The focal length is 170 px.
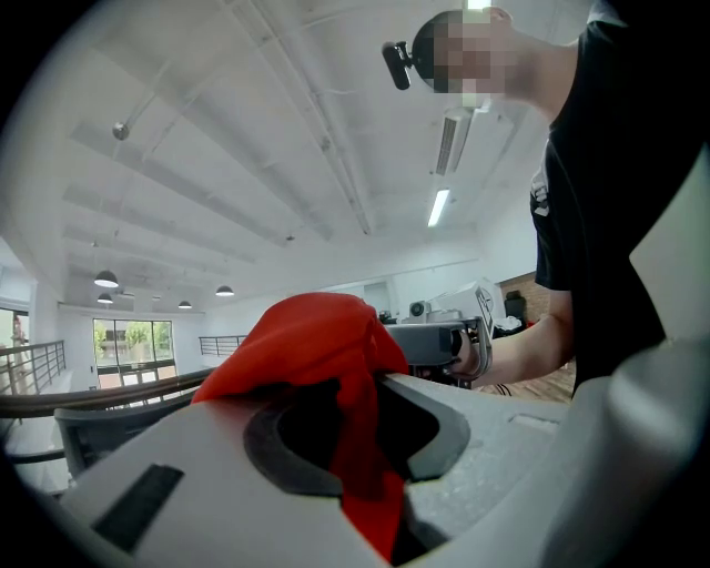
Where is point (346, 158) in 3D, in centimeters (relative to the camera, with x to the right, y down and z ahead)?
(-11.8, -184.3, 209.3)

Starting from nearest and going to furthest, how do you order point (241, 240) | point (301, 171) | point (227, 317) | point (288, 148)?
point (288, 148), point (301, 171), point (241, 240), point (227, 317)

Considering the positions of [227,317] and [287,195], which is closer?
[287,195]

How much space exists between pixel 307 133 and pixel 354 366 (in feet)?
8.092

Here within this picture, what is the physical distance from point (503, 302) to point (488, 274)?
79.3cm

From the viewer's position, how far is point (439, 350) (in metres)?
0.121

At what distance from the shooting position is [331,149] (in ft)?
6.204

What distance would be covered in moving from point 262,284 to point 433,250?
513.9 centimetres

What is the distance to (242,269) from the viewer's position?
16.777ft

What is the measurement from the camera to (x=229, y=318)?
5016 mm

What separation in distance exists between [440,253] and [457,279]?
31.46 inches

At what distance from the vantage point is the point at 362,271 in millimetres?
4557

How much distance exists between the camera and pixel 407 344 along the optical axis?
0.124 meters

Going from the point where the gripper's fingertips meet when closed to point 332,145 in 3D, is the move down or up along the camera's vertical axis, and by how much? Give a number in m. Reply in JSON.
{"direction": "up", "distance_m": 1.868}

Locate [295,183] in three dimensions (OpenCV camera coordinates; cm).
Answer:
(-107.5, -185.6, 269.9)

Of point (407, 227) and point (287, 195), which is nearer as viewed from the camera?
point (287, 195)

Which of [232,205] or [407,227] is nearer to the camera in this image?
[232,205]

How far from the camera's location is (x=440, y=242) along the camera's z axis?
4.158 metres

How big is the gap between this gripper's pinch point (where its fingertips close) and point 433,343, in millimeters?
56

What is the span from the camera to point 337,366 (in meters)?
0.076

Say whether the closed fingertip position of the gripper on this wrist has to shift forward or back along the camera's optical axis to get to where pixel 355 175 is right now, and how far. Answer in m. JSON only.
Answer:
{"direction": "forward", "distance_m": 2.349}

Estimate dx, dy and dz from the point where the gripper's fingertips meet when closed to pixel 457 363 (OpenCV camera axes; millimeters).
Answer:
(94, 24, 33)

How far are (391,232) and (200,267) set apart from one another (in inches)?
231.52

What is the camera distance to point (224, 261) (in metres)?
4.442

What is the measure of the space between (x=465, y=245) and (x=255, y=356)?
504.3cm

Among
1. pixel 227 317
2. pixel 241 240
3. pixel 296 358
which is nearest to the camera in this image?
pixel 296 358

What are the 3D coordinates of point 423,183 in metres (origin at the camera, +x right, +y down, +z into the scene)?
(1.306, -1.953, 2.808)
